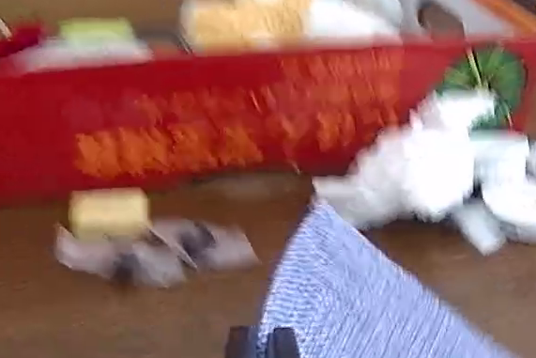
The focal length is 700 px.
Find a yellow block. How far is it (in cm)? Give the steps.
Pixel: (109, 211)
Endpoints: (68, 217), (149, 212)
Size in pixels = √((149 - 68)² + (217 - 212)²) = 81 px
Actual size ≈ 3.5 cm
Distance from the camera = focal length × actual size / size in pixels = 700 × 3.5 / 81 = 30.2 cm
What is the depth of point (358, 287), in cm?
20.6
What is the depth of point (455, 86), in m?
0.341
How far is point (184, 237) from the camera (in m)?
0.290
